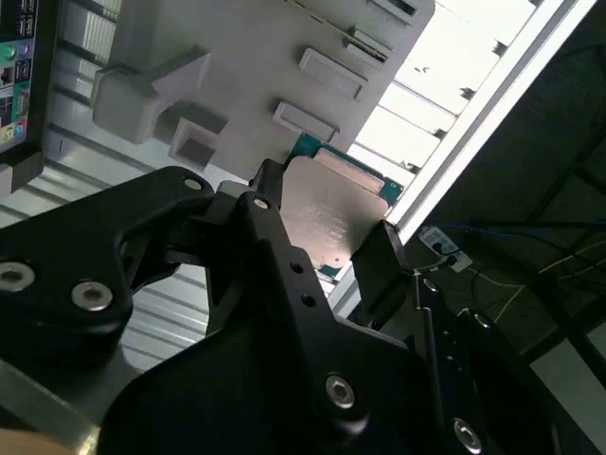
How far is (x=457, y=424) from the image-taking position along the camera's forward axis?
67 mm

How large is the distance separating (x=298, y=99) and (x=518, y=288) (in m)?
1.46

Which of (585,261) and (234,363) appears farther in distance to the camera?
(585,261)

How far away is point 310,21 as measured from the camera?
29.1 centimetres

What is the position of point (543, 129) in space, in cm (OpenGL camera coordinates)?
(73.8, 29.4, -113.3)

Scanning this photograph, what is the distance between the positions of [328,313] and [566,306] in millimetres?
1800

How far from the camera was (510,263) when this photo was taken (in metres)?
1.39

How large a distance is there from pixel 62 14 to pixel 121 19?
5.0cm

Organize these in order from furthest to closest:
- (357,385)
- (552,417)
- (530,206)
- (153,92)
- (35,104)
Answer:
(530,206) > (35,104) > (153,92) > (552,417) > (357,385)

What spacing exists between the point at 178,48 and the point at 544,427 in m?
0.33

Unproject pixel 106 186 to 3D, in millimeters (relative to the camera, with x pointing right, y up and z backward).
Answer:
(-200, 40, -382)

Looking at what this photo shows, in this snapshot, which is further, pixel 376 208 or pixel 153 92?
pixel 153 92

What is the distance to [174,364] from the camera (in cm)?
6.2

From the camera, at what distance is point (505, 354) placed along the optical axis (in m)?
0.10

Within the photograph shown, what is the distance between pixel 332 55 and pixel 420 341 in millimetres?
270

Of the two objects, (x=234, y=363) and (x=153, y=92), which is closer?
(x=234, y=363)

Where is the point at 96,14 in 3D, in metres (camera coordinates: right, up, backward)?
(-0.166, 0.170, -0.299)

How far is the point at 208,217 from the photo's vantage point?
10.3 centimetres

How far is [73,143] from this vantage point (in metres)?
0.36

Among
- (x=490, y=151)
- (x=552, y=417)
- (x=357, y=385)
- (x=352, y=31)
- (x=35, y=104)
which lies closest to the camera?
(x=357, y=385)

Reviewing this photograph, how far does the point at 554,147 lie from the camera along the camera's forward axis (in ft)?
3.81

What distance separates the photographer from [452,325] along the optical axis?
0.323 ft

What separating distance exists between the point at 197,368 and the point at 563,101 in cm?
135.5
